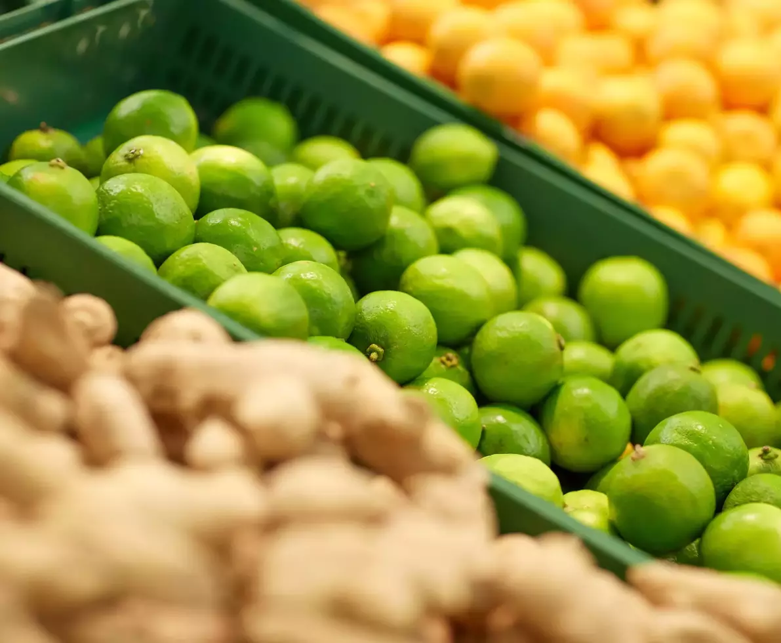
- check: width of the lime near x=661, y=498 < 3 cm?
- No.
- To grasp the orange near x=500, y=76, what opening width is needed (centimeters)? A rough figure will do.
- 6 cm.
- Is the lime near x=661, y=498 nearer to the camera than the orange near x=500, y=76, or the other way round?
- The lime.
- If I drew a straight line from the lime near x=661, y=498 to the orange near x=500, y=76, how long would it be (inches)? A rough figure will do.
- 16 in.
